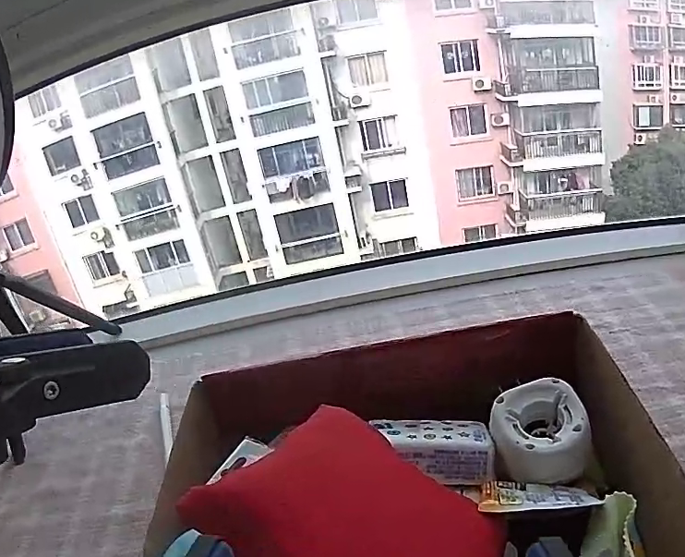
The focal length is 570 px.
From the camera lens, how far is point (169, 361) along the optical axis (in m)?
0.563

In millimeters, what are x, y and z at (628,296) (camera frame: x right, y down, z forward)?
(275, 8, 503)

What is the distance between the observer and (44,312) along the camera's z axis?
613 millimetres

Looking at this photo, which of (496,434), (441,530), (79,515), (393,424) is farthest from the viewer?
(79,515)

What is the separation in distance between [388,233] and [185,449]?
1.156 feet

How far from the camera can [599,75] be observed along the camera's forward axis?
0.520 m

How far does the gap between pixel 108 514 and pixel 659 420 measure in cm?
42.0

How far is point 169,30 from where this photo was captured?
1.540ft

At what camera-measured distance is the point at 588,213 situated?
59.0 centimetres

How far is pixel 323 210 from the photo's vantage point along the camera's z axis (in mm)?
586

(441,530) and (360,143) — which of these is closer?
(441,530)

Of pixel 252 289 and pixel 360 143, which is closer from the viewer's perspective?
pixel 360 143

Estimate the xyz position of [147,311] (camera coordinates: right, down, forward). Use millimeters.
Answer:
(-223, 32, 625)

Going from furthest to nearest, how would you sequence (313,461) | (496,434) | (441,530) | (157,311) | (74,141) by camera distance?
(157,311) > (74,141) > (496,434) > (313,461) > (441,530)

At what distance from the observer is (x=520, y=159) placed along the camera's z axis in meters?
0.565

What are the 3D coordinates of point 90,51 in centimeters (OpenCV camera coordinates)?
(-22.9, -21.9, 46.1)

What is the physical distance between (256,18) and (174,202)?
8.11 inches

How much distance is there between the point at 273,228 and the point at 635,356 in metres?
0.373

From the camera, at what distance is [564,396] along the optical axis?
29.2 centimetres

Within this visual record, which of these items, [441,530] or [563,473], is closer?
[441,530]

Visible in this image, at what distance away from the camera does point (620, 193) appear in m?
0.579

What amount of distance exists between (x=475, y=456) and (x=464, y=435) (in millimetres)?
15

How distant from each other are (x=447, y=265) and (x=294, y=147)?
19.7 cm
